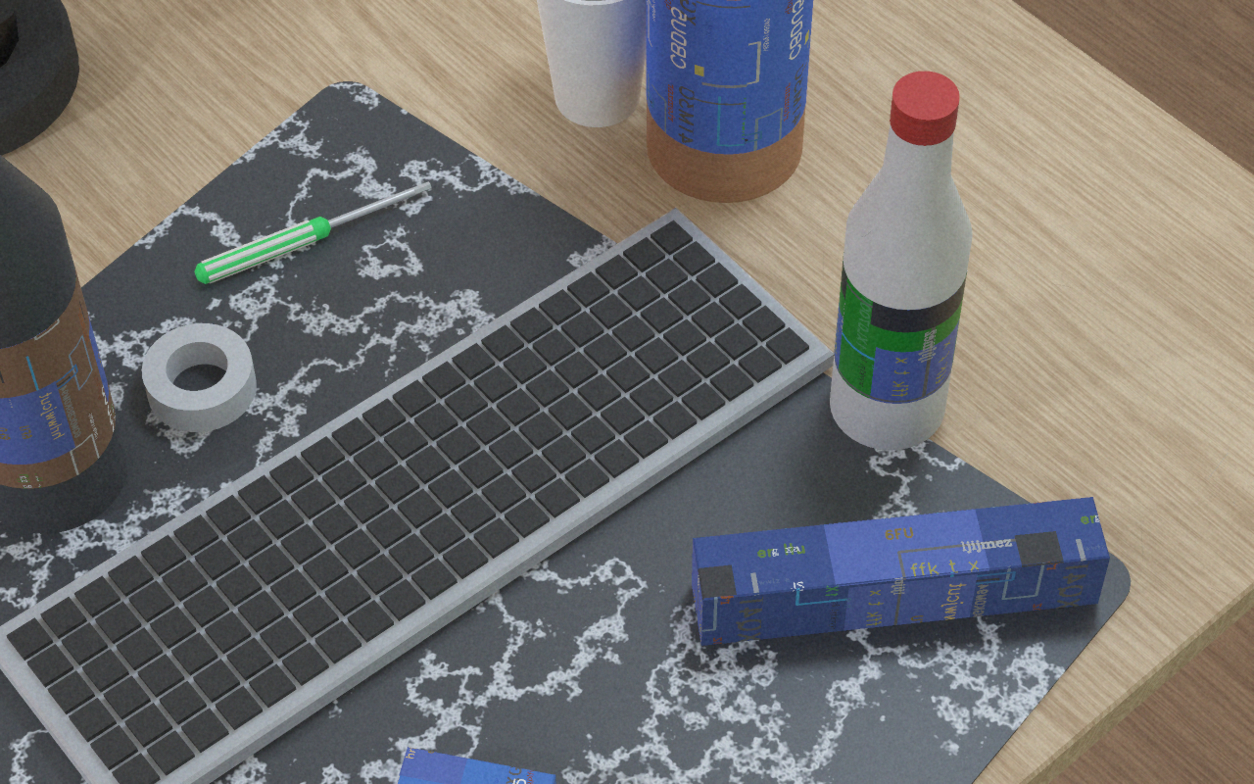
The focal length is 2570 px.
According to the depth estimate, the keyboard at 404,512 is 1.27 metres from the camera.
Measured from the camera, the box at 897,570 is 1.22 metres away.
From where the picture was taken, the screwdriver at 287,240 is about 1.39 metres away.
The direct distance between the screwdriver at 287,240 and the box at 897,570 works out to 0.39 metres.
